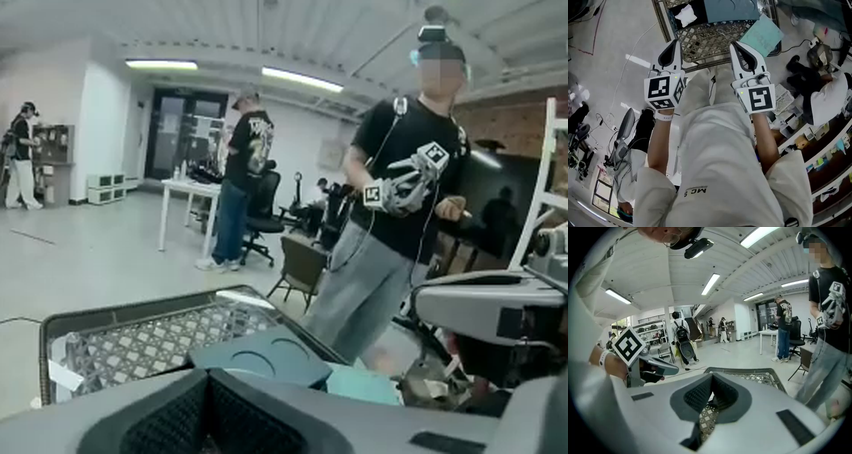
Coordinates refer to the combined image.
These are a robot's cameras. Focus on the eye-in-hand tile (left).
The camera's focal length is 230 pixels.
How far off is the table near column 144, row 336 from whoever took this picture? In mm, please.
395 mm
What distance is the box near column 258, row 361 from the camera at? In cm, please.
36.7 cm
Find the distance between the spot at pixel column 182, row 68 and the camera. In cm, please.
386.4 cm
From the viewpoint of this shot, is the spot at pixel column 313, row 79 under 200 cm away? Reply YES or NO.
NO
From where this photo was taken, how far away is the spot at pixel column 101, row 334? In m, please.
0.340 m
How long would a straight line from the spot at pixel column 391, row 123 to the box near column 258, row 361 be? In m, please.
0.943 m
